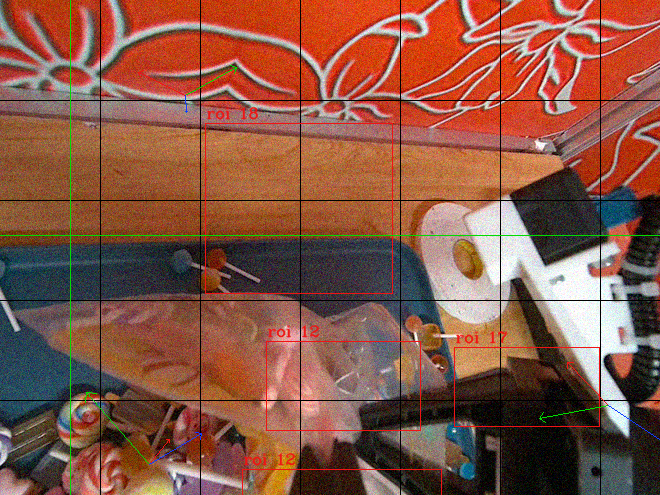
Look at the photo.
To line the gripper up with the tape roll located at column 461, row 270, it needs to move six inches to the right.
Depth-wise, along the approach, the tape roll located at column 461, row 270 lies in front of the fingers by eleven inches.
